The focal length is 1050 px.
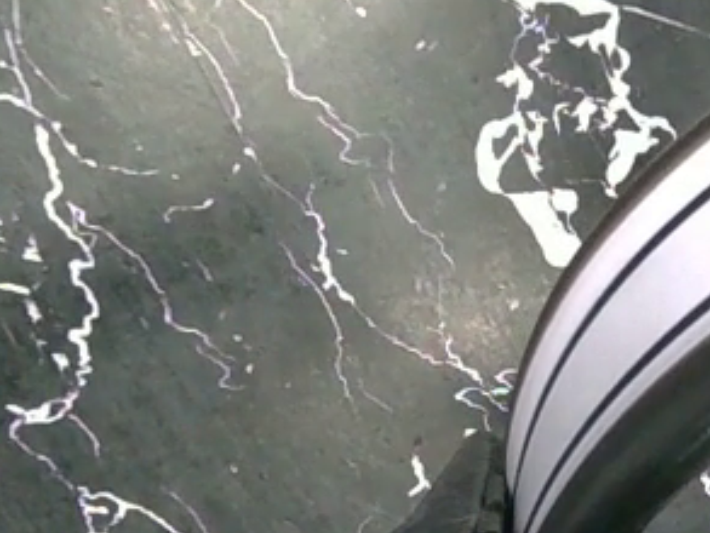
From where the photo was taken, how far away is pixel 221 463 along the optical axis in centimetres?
30.4

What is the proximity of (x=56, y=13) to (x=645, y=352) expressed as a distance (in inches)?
9.05

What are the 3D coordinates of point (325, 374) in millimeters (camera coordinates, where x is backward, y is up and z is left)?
(-303, -31, 7)

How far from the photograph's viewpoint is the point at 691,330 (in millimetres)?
84

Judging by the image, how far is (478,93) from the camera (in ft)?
0.969

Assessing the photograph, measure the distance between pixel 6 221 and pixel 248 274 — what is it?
0.062 m

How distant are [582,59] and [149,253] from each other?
0.131m

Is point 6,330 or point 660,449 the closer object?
point 660,449

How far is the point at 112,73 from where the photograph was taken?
287 mm

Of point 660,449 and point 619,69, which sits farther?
point 619,69

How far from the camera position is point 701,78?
300mm

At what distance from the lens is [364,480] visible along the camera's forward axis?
0.309 m

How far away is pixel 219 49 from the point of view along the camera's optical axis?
0.288 metres

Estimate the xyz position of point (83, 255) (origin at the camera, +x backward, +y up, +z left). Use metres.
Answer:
(-0.293, 0.002, 0.069)

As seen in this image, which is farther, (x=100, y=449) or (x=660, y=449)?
(x=100, y=449)

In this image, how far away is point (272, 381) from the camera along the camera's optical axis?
11.89 inches

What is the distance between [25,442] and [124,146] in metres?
0.084

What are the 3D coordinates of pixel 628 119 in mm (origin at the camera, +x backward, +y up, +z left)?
(-300, 43, -80)

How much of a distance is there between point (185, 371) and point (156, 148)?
0.198 ft

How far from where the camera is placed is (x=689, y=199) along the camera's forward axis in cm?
9.6
